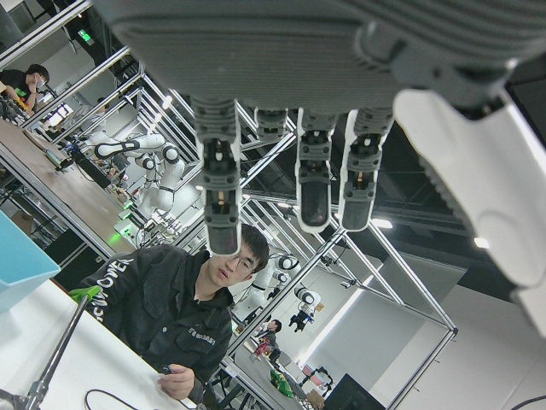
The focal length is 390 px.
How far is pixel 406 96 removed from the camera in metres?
0.08

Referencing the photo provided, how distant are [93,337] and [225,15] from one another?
3.151 feet

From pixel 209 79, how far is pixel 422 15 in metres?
0.05

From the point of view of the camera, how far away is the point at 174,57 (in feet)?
0.28

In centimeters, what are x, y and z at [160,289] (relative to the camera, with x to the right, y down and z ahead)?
(-37.8, 28.8, 131.2)

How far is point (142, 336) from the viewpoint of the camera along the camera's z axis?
125.3 cm

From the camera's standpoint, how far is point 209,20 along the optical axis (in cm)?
7.6

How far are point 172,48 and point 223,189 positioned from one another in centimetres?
9.9

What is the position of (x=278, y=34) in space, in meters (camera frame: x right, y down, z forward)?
(0.001, -0.033, 0.078)

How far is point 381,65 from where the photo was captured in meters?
0.08

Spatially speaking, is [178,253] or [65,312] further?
[178,253]

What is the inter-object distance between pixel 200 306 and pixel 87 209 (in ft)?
4.06

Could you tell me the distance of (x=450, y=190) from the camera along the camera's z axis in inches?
3.47

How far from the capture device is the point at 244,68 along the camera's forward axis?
0.09 m

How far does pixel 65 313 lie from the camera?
0.86 metres

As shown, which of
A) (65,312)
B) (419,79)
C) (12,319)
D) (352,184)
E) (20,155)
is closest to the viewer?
(419,79)

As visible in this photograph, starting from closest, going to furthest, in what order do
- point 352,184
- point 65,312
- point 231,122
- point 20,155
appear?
point 231,122, point 352,184, point 65,312, point 20,155

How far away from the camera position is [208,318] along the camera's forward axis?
1379mm

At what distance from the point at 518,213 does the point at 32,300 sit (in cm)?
90.2

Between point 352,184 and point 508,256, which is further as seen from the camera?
point 352,184

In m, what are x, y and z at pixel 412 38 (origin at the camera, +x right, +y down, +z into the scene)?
(0.024, -0.029, 0.070)

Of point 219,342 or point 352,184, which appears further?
point 219,342

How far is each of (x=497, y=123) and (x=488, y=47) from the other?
0.046 ft
